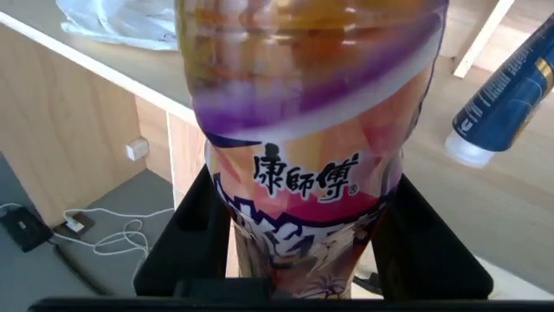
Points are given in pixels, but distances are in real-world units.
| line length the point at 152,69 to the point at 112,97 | 89.5 cm. |
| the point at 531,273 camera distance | 21.8 cm. |
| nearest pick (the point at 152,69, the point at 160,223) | The point at 152,69. |
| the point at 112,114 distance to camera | 112.3 cm. |
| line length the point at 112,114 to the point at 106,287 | 63.9 cm. |
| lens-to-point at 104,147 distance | 116.3 cm. |
